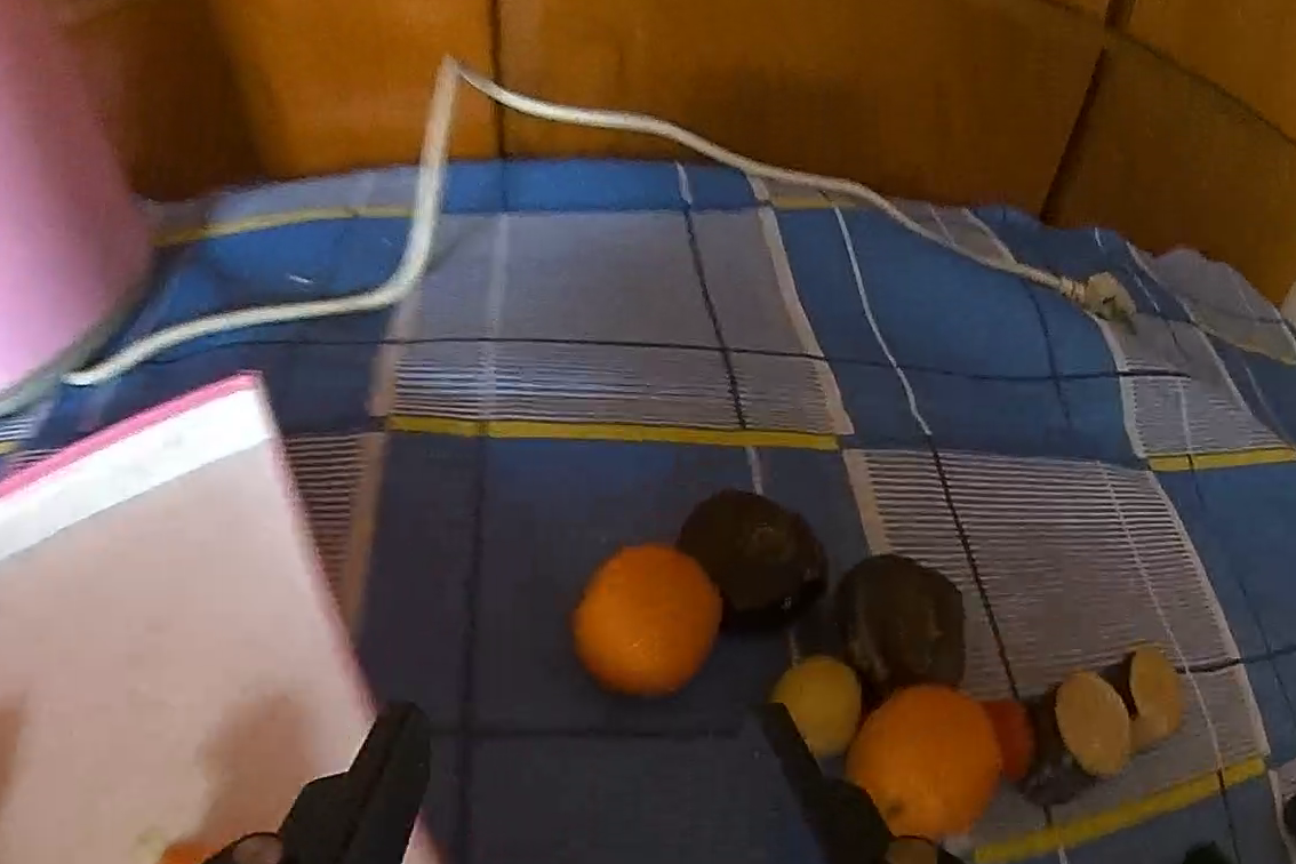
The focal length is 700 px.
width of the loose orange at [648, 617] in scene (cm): 4
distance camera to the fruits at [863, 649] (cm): 17
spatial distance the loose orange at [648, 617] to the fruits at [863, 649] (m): 0.06
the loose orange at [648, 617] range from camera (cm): 17
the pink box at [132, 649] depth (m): 0.18
